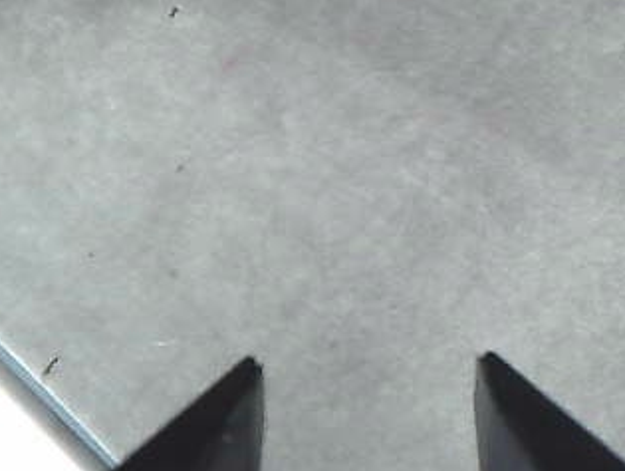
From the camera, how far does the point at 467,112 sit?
1.057 ft

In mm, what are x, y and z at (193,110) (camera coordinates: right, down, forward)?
(-49, -52, 373)

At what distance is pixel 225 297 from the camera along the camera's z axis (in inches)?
13.35

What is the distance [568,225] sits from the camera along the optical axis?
0.969 ft

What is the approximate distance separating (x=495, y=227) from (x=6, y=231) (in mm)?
211

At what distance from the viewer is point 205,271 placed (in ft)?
1.136

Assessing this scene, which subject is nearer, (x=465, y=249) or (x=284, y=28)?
(x=465, y=249)

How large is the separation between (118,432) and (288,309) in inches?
3.08

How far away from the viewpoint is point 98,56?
0.404 meters

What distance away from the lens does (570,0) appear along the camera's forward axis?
0.320 m

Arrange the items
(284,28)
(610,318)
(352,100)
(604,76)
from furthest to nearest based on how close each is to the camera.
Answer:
1. (284,28)
2. (352,100)
3. (604,76)
4. (610,318)

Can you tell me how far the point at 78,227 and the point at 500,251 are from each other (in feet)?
0.583

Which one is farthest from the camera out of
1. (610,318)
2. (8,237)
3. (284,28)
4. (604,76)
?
(8,237)

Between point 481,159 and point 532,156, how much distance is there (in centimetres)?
1.8

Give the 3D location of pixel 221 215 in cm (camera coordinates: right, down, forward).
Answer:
(-3.5, -0.8, 35.1)

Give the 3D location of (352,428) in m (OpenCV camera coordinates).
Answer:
(0.013, 0.064, 0.304)

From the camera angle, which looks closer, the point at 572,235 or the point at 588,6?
the point at 572,235

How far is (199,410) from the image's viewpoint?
0.107m

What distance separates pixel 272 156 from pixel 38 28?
150 mm

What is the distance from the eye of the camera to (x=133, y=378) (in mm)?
344

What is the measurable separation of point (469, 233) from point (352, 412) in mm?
72

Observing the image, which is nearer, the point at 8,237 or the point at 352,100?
the point at 352,100

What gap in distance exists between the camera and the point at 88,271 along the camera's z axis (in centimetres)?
36.8
